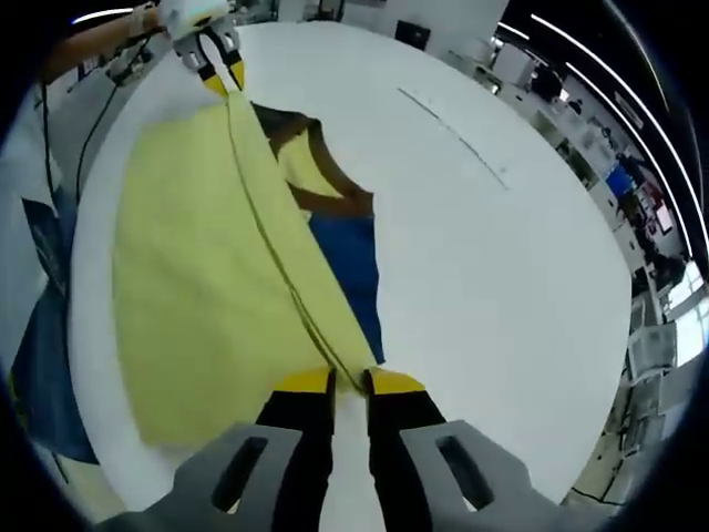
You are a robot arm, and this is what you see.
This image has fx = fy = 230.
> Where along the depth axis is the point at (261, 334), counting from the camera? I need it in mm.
That's 135 millimetres.
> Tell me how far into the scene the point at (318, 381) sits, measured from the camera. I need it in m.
Its depth is about 0.092 metres.
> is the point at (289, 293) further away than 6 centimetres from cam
Yes
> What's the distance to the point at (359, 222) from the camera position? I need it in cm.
The point at (359, 222) sits about 18.1 centimetres away.
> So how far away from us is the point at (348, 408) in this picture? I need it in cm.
Estimated at 12.8 centimetres.
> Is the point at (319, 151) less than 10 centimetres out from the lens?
No
